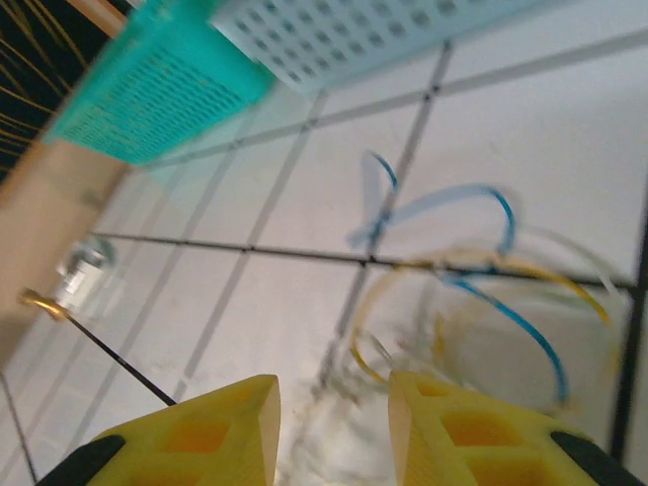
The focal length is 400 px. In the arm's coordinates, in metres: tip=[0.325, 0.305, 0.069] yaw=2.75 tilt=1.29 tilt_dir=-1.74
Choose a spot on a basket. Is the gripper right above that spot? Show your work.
Basket: at (316, 43)
Going straight down, the gripper lands at: (439, 447)
Offset right in the picture ~ -0.006 m
Offset up in the picture ~ 0.222 m
Picture right, in the arm's axes = (cos(yaw), sin(yaw)) = (cos(2.75), sin(2.75)) = (-0.924, 0.382)
Picture up, in the arm's axes = (-sin(yaw), cos(yaw)) = (-0.382, -0.924)
Move = offset right * picture right + offset up * picture up = -0.006 * (-0.924, 0.382) + 0.222 * (-0.382, -0.924) = (-0.079, -0.207) m
Goal = tip + move = (0.325, 0.305) + (-0.079, -0.207) = (0.246, 0.098) m
Length of the move = sqrt((-0.079)**2 + (-0.207)**2) = 0.222 m
Lined up (within 0.02 m)? 0.222 >= 0.02, so no
